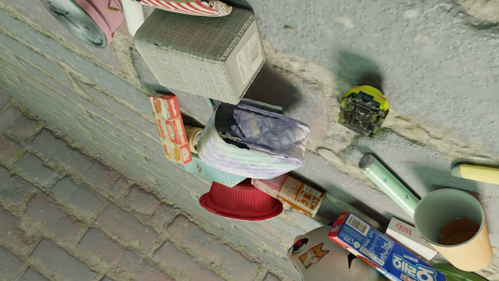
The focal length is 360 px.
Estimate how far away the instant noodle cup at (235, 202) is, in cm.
82.3
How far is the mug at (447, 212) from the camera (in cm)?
47.4
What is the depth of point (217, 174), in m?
0.785
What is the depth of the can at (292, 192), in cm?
73.5
